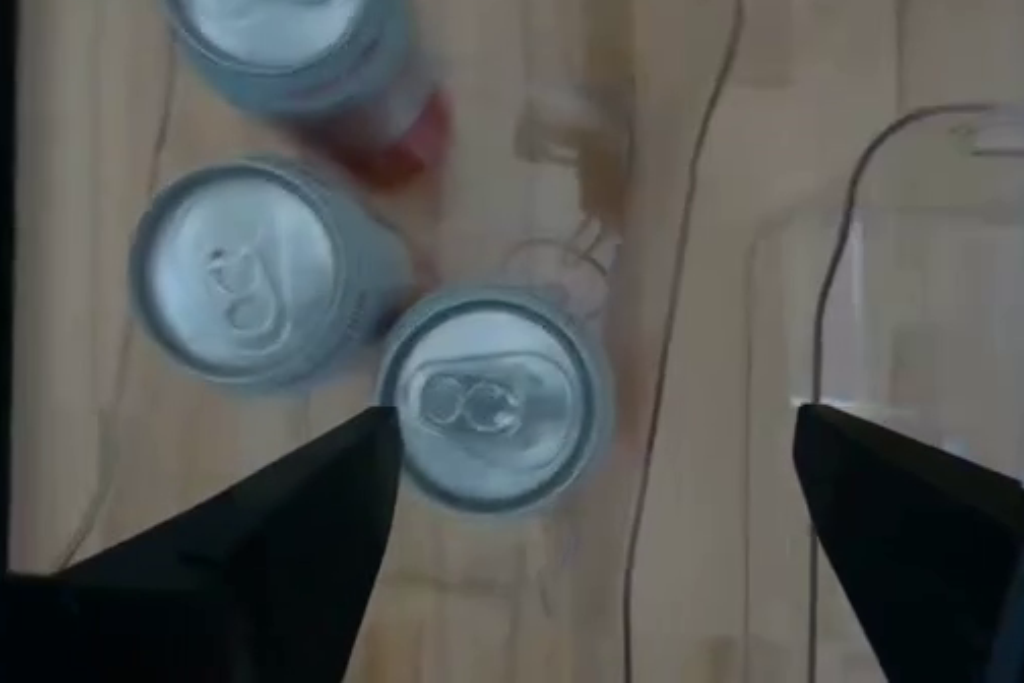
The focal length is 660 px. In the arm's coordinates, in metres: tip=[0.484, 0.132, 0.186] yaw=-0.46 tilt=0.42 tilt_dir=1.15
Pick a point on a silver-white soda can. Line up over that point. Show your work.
Silver-white soda can: at (293, 19)
Where the gripper would land: (576, 417)
Gap right in the image ≈ -0.070 m
Gap up in the image ≈ 0.098 m
Image right, in the arm's axes = (cos(yaw), sin(yaw)) = (cos(-0.46), sin(-0.46)) = (0.896, -0.444)
Image up, in the arm's axes = (-sin(yaw), cos(yaw)) = (0.444, 0.896)
Move = gap right × image right + gap up × image up = -0.070 × (0.896, -0.444) + 0.098 × (0.444, 0.896) = (-0.019, 0.119) m
Goal = tip + move = (0.484, 0.132) + (-0.019, 0.119) = (0.465, 0.251) m
Distance to move = √((-0.019)² + 0.119²) = 0.121 m
Lined up before the move (within 0.02 m)? 0.121 ≥ 0.02, so no
